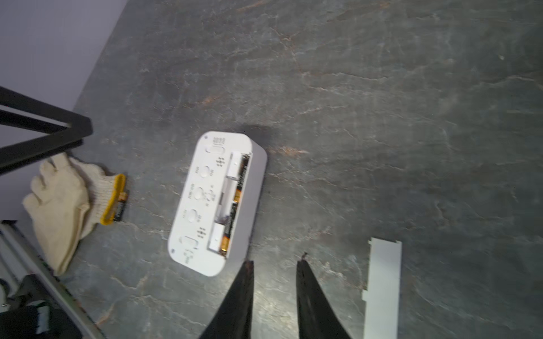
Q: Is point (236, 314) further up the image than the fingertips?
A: No
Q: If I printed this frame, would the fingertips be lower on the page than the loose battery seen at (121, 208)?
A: Yes
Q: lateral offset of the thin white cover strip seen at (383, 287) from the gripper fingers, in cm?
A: 9.7 right
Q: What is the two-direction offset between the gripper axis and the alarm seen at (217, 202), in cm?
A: 5.9 left, 3.2 down
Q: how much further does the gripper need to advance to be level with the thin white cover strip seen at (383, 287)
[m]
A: 0.043
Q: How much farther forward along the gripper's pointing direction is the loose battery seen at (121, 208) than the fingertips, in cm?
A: 18.2
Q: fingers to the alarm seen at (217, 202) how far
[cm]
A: 11.7
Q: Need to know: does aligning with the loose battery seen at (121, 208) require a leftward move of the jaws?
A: Yes
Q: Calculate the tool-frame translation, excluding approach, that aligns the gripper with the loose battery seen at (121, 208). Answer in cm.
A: 24.9 left, 11.0 down
